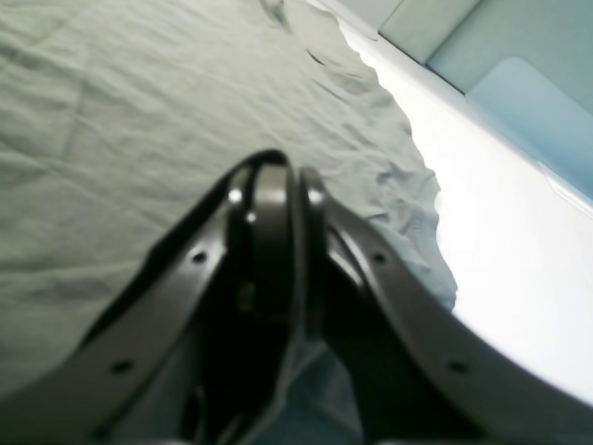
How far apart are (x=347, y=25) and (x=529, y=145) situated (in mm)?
460

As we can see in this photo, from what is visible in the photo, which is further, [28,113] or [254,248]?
[28,113]

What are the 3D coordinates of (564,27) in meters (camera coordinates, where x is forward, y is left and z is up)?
(0.702, -0.451, 0.329)

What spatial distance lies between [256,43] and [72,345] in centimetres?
35.1

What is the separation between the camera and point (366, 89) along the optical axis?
49.0 centimetres

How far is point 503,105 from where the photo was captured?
0.802m

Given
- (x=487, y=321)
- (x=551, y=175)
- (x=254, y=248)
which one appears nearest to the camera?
(x=254, y=248)

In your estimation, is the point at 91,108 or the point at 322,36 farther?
the point at 322,36

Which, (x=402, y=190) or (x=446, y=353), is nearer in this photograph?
(x=446, y=353)

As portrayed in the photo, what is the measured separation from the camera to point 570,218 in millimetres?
675

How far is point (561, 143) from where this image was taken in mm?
832

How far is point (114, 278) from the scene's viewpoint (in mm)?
181

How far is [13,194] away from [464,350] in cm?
19.3

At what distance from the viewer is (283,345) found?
95mm

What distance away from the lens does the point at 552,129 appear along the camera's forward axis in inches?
32.16

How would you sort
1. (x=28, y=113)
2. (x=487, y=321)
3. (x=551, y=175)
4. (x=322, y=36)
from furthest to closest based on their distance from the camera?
(x=551, y=175) > (x=322, y=36) > (x=487, y=321) > (x=28, y=113)

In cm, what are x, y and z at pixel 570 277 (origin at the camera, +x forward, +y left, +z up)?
(51.0, -33.6, -6.7)

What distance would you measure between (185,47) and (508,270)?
371 millimetres

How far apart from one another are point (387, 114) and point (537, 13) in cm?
42.3

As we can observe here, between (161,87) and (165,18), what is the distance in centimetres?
9.8

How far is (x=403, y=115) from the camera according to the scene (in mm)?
510

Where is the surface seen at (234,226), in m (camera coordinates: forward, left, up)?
(0.095, 0.014, -0.001)

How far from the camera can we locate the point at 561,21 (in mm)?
698
